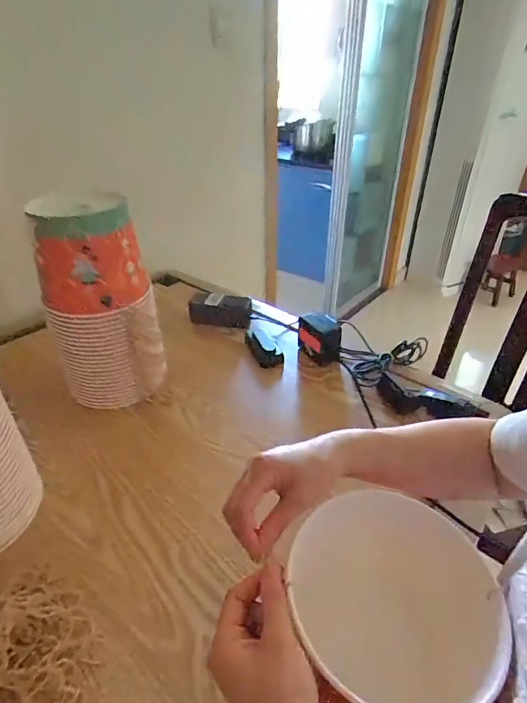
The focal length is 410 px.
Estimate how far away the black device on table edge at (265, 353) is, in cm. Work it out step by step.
Endpoints: (249, 330), (276, 367)
Physical size: about 8.6 cm
Apparent size = sqrt((276 - 249)^2 + (367 - 330)^2) = 46 px
Depth = focal length * physical size / apparent size = 410 * 8.6 / 46 = 76.7 cm
